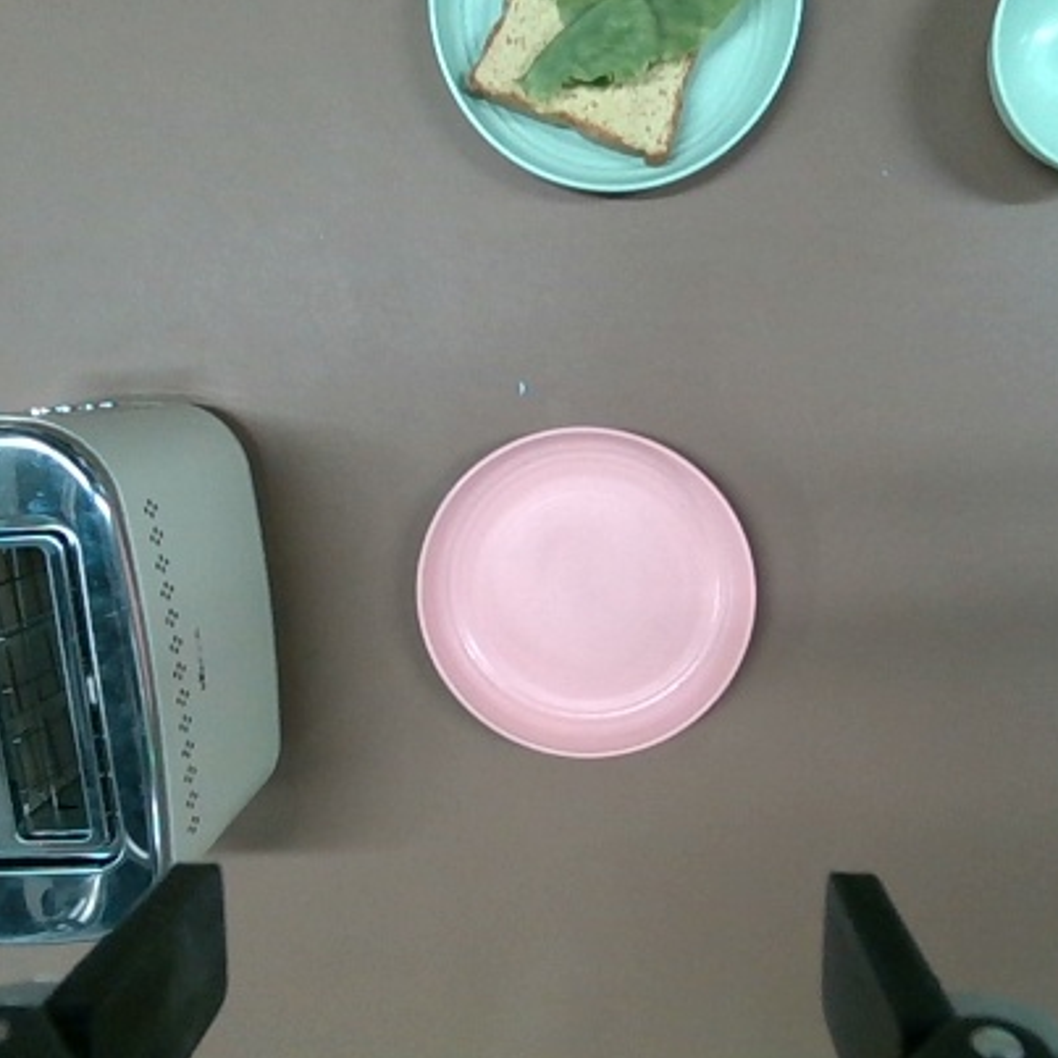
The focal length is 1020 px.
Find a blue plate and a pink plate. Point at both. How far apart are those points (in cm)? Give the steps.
Blue plate: pixel (731, 87), depth ≈ 55.8 cm
Pink plate: pixel (586, 560), depth ≈ 61.5 cm
Offset across the image ≈ 27.3 cm
Depth offset = 61.5 - 55.8 = 5.7 cm
Distance = √(offset across the image² + depth offset²) = √(27.3² + 5.7²) = 27.9 cm
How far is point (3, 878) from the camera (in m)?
0.48
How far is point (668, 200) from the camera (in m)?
0.58
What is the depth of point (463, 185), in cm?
58.1
